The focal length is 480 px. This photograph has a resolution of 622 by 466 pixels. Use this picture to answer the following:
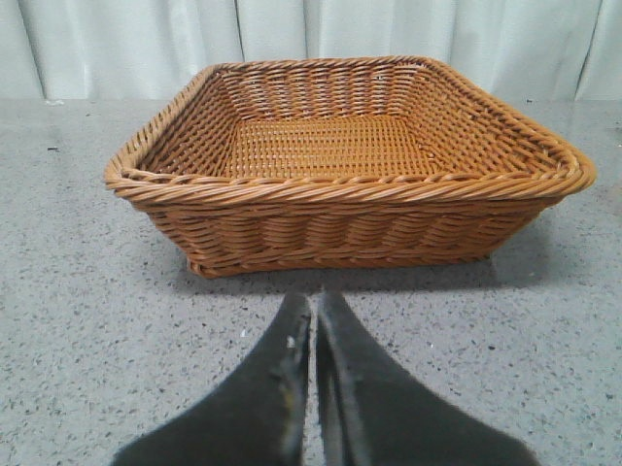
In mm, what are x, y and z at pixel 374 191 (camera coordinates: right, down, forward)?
(28, -10, 211)

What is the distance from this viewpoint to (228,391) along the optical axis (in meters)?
0.07

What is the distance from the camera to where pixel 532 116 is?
557mm

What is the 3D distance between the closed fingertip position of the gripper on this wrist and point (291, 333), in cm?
3.2

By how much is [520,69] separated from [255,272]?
19.42 inches

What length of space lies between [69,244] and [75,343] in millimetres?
100

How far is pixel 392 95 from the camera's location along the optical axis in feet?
1.67

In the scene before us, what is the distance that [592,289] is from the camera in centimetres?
25.6

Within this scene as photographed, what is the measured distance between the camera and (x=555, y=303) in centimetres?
24.5

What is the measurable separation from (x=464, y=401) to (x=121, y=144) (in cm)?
40.7

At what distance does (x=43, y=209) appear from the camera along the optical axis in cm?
34.8

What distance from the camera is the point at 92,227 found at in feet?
1.06

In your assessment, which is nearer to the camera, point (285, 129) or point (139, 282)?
point (139, 282)

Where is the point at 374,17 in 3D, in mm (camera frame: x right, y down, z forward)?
(77, -241, 593)

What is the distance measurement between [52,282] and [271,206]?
13.9 cm

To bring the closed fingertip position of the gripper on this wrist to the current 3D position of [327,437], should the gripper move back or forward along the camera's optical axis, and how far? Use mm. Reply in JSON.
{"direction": "back", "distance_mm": 38}

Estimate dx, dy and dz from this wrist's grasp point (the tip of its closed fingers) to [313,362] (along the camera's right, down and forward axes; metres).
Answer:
(0.001, 0.028, 0.081)

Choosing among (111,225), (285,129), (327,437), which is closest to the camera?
(327,437)

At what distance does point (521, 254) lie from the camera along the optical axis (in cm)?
28.7

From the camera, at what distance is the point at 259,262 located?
0.26 meters

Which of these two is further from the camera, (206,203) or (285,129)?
(285,129)

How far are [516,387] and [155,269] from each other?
19.5cm

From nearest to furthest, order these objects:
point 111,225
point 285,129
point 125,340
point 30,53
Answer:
point 125,340 < point 111,225 < point 285,129 < point 30,53

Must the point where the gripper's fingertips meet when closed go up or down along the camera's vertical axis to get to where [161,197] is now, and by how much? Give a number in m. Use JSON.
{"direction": "up", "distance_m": 0.040}

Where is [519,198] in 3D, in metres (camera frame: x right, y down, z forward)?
(0.094, -0.007, 0.217)

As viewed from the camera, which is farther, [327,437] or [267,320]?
[267,320]

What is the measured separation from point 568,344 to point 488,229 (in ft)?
0.21
